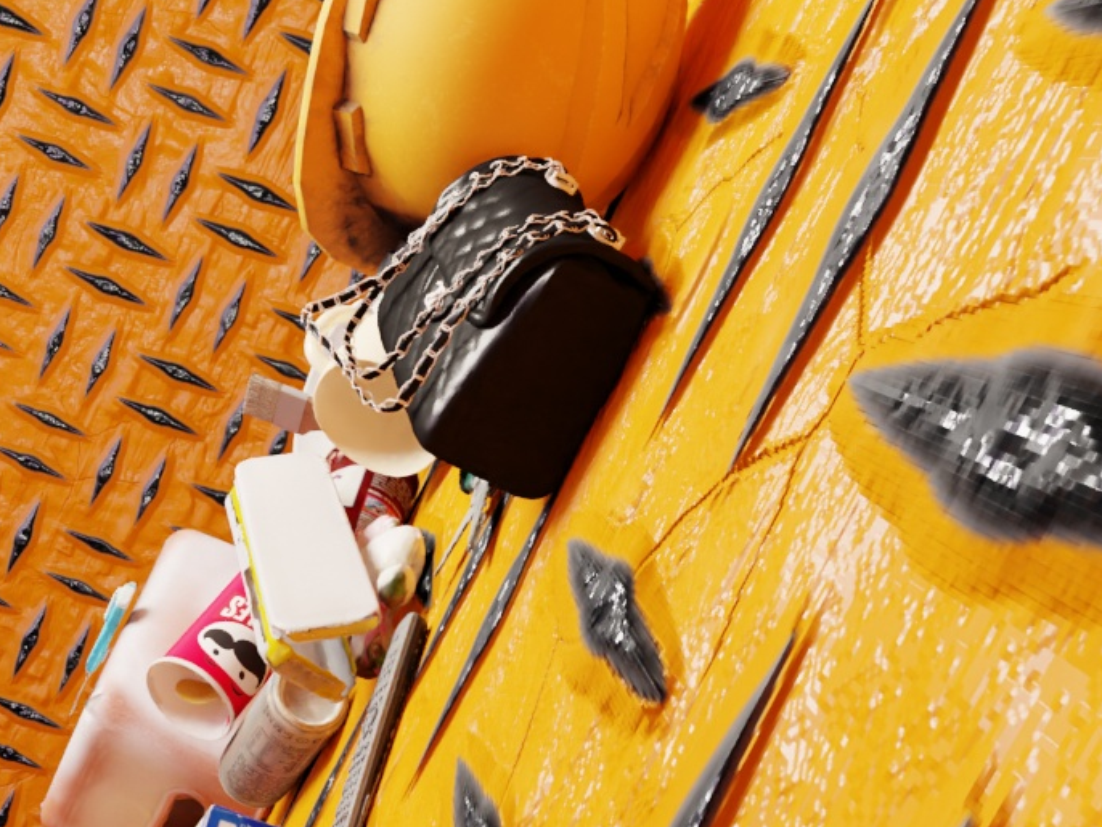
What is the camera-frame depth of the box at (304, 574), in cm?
89.0
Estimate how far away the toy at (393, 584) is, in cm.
88.9
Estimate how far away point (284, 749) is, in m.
0.94
